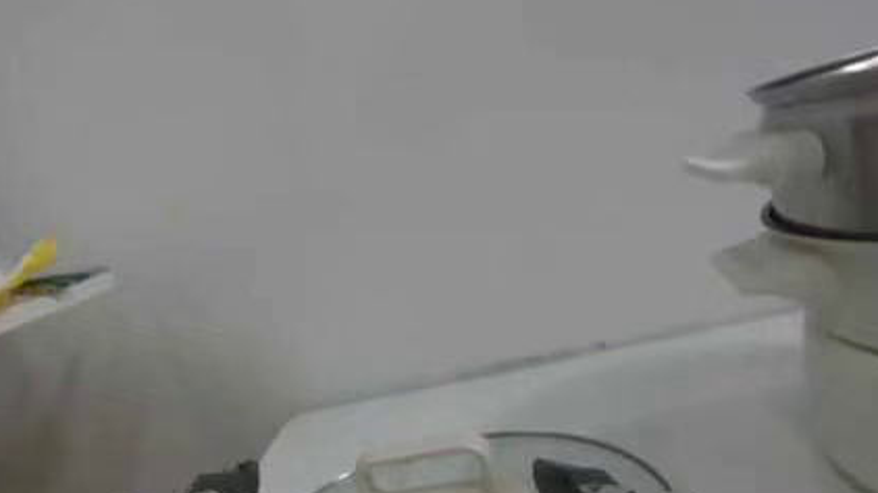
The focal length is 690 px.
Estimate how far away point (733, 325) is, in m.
0.656
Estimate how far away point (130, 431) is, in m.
0.853
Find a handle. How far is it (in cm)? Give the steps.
Pixel: (760, 159)
Opposite edges: (683, 160), (824, 160)
Span in the image = 824 - 683 = 141 px
Actual span ~ 7.2 cm
Depth = focal length * actual span / span in the image = 690 * 7.2 / 141 = 35.2 cm
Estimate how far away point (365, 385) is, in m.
0.764
